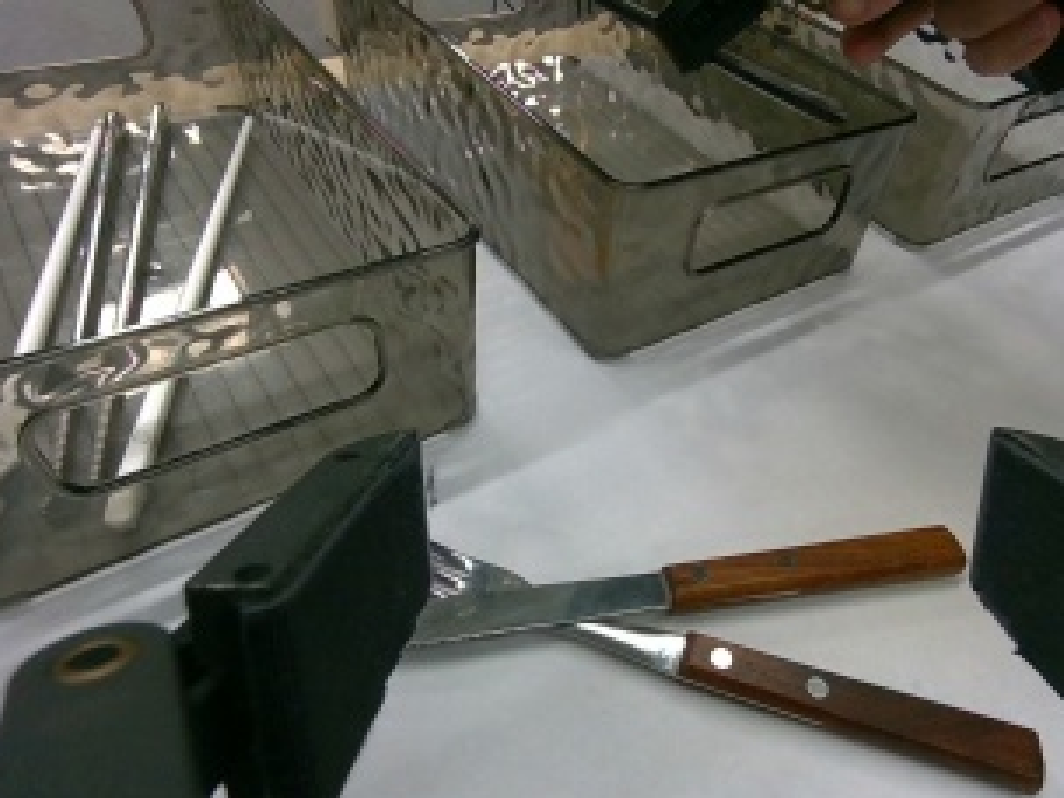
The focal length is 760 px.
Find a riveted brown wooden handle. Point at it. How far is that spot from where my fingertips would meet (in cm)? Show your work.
Where the fingertips would meet: at (712, 464), depth ≈ 11.2 cm
Riveted brown wooden handle: at (897, 722), depth ≈ 19.6 cm
Forward = object depth − fingertip depth = 19.6 − 11.2 = 8.4 cm
Right of the fingertips ≈ 5.6 cm
Down from the fingertips ≈ 7.2 cm
Total distance = √(forward² + right² + down²) = √(8.4² + 5.6² + 7.2²) = 12.4 cm
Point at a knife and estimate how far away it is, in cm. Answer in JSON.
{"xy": [904, 554], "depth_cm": 23.5}
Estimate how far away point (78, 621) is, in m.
0.197
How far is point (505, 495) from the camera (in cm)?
24.4
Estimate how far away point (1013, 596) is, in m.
0.092
